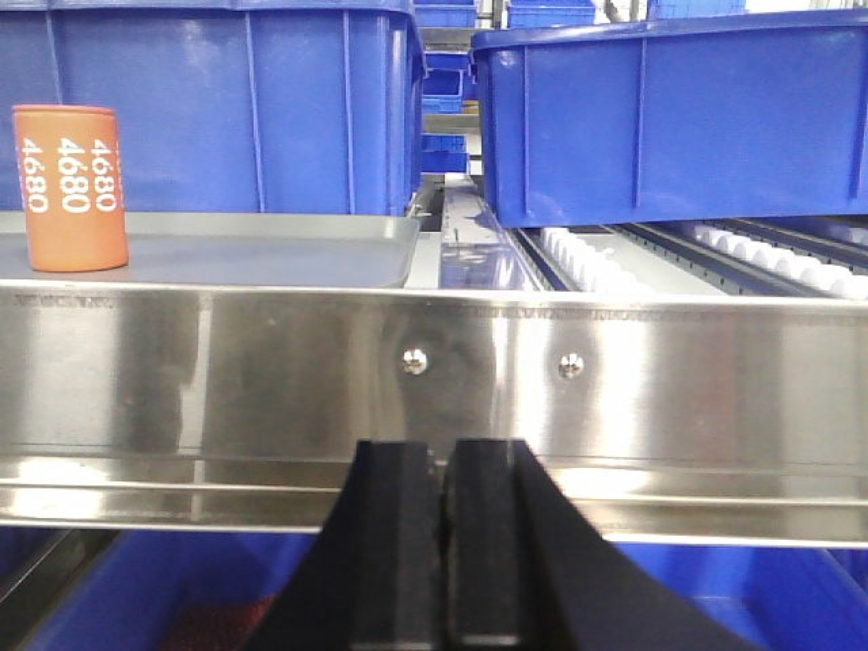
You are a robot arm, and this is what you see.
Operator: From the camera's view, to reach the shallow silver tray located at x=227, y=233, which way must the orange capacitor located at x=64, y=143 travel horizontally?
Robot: Right
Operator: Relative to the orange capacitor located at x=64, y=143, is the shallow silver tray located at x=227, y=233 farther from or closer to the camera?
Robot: Farther
